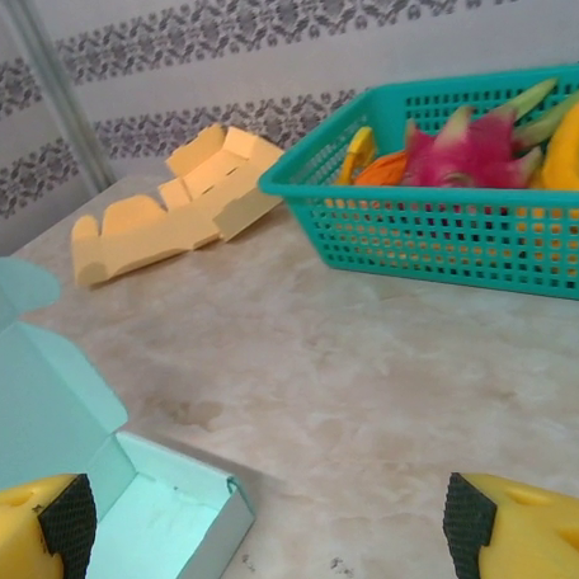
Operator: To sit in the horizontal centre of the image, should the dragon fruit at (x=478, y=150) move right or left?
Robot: left
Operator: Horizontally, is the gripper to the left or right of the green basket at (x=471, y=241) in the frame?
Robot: left
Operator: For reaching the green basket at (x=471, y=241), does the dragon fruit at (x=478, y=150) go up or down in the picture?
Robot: down
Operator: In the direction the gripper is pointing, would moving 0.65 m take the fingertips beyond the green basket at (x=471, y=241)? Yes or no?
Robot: Yes
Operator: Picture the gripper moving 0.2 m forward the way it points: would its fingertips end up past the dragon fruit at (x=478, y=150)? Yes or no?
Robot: No
